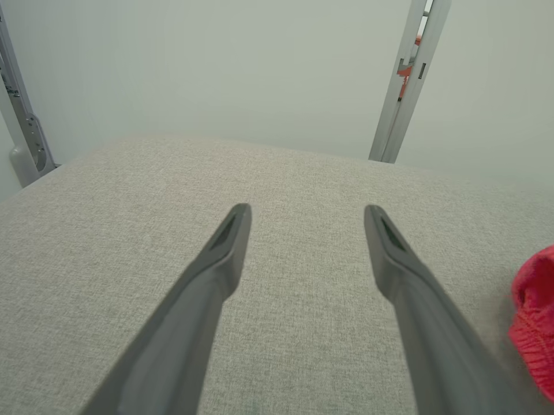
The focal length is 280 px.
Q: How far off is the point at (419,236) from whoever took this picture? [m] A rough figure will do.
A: Maybe 0.29 m.
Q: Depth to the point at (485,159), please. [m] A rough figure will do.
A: 0.71 m or so.
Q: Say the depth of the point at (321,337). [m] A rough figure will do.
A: Close to 0.20 m.
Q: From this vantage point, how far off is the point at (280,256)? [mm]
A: 253 mm or so.
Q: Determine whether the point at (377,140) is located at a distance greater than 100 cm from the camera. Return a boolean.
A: false
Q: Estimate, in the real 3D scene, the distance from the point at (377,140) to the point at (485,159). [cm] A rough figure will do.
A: Roughly 30 cm in a straight line.
